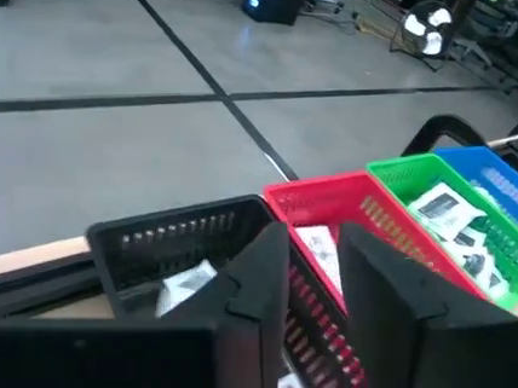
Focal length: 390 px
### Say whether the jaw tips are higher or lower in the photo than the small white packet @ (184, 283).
Higher.

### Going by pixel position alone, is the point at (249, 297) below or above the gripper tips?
Below.

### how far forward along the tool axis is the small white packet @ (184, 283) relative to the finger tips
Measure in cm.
Around 11.3 cm.

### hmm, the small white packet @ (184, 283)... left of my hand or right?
Left.

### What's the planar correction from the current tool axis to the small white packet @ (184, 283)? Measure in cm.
7.1 cm left / 9.4 cm down.

